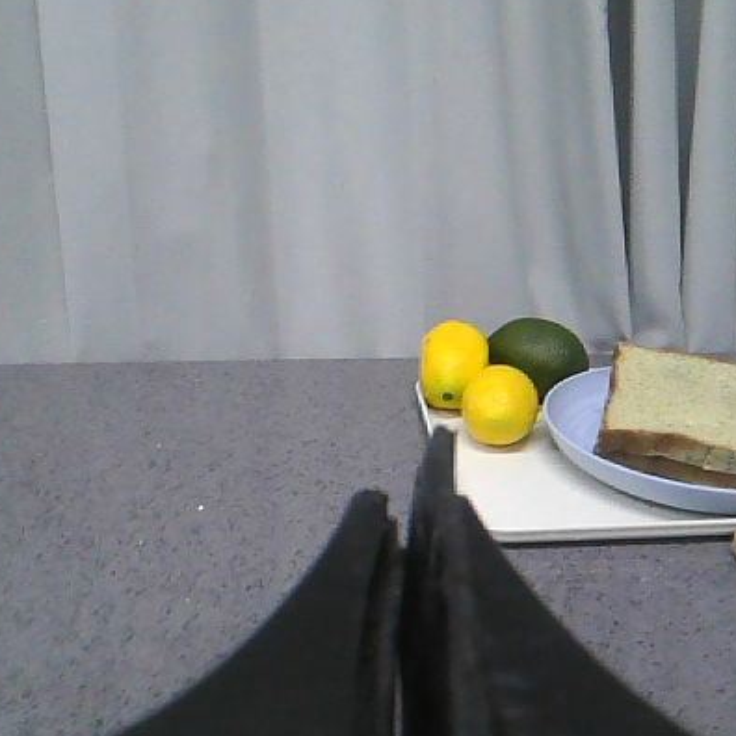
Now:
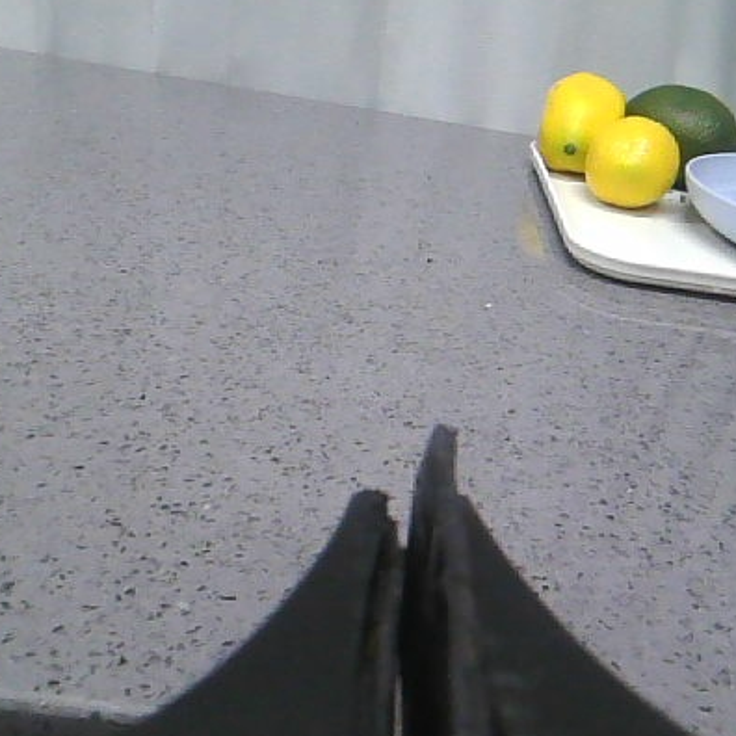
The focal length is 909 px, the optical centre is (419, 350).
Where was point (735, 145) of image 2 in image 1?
[584, 363]
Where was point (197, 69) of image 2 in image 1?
[114, 352]
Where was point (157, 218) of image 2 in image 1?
[103, 567]
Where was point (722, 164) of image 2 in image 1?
[573, 391]
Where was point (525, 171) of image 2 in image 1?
[414, 413]
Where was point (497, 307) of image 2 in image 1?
hidden
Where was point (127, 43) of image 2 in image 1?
[47, 341]
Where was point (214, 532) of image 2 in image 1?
out of view
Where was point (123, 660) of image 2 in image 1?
out of view
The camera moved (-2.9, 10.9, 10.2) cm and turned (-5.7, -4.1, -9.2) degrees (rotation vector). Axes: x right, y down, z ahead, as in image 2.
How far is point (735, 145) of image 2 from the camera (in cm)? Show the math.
Same point in image 1: (584, 363)
Lens distortion: small
With the camera's turn undone = (584, 363) rotated by (5.7, 4.1, 9.2) degrees = (655, 304)
Disparity in y = 304 - 145 = 159 px
Pixels from centre = 304 - 350 = -46 px
Depth = (focal length · move down - pixels from centre · move ahead) / disparity = (909 · 10.9 - (-46) · 10.2) / 159 = (9908.1 - (-469.2)) / 159 = 10377.3 / 159 = 65.3 cm
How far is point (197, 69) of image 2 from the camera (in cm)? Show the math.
Same point in image 1: (114, 352)
Lens distortion: small
With the camera's turn undone = (114, 352) rotated by (5.7, 4.1, 9.2) degrees = (193, 219)
Disparity in y = 219 - 69 = 150 px
Pixels from centre = 219 - 350 = -131 px
Depth = (focal length · move down - pixels from centre · move ahead) / disparity = (909 · 10.9 - (-131) · 10.2) / 150 = (9908.1 - (-1336.2)) / 150 = 11244.3 / 150 = 75.0 cm
